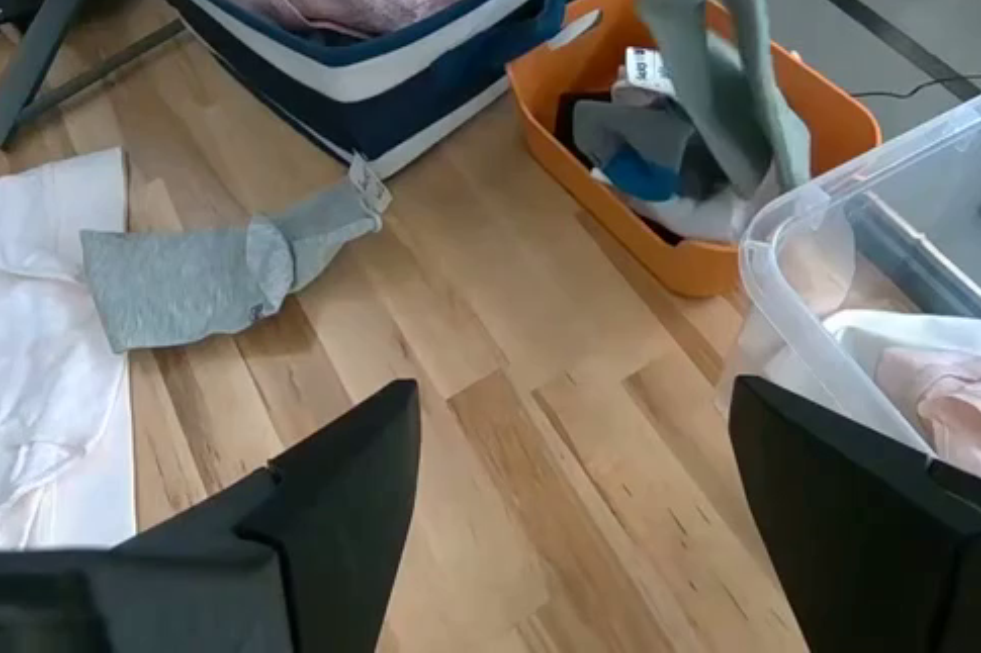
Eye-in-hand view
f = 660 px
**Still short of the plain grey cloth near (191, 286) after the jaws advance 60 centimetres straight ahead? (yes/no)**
no

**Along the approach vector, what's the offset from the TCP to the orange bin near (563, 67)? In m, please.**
about 0.374 metres

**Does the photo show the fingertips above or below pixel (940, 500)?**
above

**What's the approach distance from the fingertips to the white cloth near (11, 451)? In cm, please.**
about 20.4 centimetres

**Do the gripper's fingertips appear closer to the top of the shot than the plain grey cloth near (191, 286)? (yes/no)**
no

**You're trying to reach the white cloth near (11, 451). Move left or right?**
left

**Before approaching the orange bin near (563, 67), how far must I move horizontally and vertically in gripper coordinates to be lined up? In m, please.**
right: 0.015 metres and up: 0.043 metres

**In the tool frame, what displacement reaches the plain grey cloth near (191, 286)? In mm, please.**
left: 214 millimetres, down: 80 millimetres and forward: 276 millimetres

